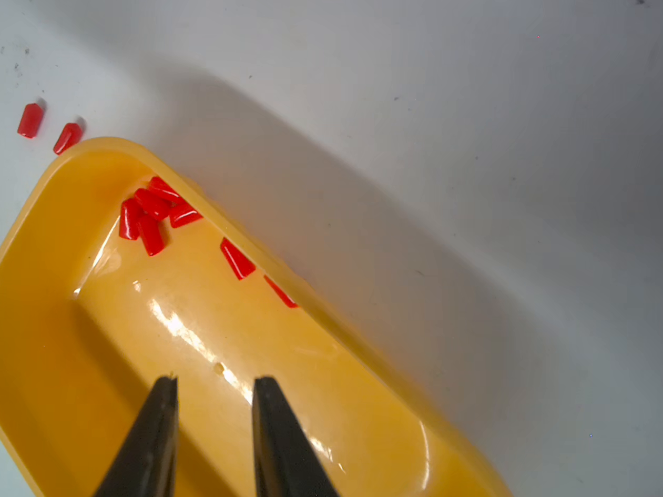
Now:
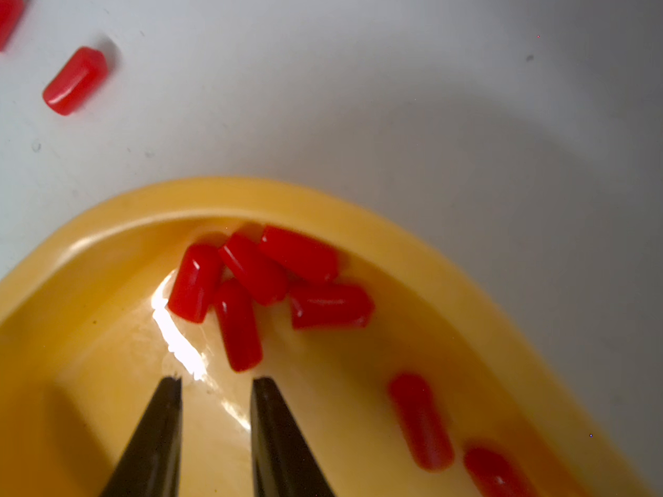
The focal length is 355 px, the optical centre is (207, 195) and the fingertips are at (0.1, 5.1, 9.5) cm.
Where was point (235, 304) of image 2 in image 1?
[147, 224]
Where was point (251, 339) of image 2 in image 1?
[157, 238]
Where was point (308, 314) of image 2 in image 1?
[179, 220]
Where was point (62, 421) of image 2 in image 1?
[80, 322]
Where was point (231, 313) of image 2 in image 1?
[146, 229]
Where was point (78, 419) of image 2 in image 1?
[89, 318]
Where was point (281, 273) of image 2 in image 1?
[165, 203]
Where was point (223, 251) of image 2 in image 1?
[137, 199]
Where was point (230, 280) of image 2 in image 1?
[143, 214]
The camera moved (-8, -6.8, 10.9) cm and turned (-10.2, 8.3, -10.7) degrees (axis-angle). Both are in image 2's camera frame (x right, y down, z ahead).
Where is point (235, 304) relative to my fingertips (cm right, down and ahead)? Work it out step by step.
In image 1: (147, 224)
Lens distortion: small
Without the rotation = (147, 224) rotated by (10.2, -8.3, 10.7) degrees = (94, 144)
Parallax in y = 144 - 304 = -160 px
Pixels from centre = 144 - 195 = -51 px
Depth = (focal length · move down - pixels from centre · move ahead) / parallax = (355 · (-6.8) - (-51) · 10.9) / (-160) = (-2414 - (-555.9)) / (-160) = -1858.1 / (-160) = 11.6 cm
Right of the camera ≈ 0.9 cm
Down from the camera ≈ 3.3 cm
From the fingertips = (right, down, depth) - fingertips = (0.9, 3.3, 11.6) - (0.1, 5.1, 9.5) = (0.8, -1.8, 2.1) cm
Would closing now pinch that exact spot? no
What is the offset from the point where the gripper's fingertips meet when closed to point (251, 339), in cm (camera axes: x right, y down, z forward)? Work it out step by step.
In image 1: (157, 238)
Lens distortion: small
Without the rotation = (157, 238) rotated by (10.2, -8.3, 10.7) degrees = (102, 160)
Parallax in y = 160 - 339 = -179 px
Pixels from centre = 160 - 195 = -35 px
Depth = (focal length · move down - pixels from centre · move ahead) / parallax = (355 · (-6.8) - (-35) · 10.9) / (-179) = (-2414 - (-381.5)) / (-179) = -2032.5 / (-179) = 11.4 cm
Right of the camera ≈ 1.4 cm
Down from the camera ≈ 4.3 cm
From the fingertips = (right, down, depth) - fingertips = (1.4, 4.3, 11.4) - (0.1, 5.1, 9.5) = (1.3, -0.8, 1.9) cm
Would closing now pinch that exact spot? no
